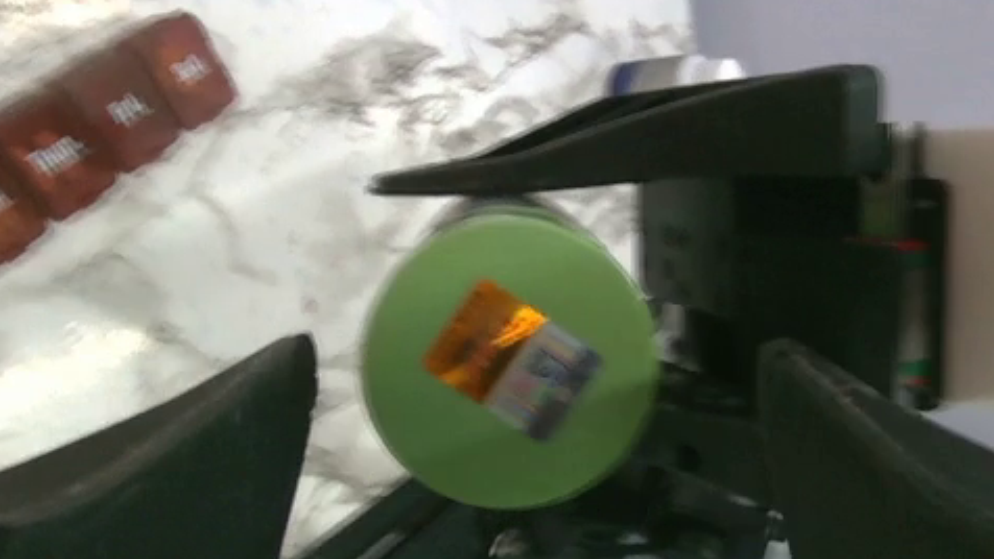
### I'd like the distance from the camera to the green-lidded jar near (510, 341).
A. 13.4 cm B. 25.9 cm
A. 13.4 cm

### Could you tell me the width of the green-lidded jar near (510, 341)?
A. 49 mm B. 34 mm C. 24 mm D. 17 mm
A. 49 mm

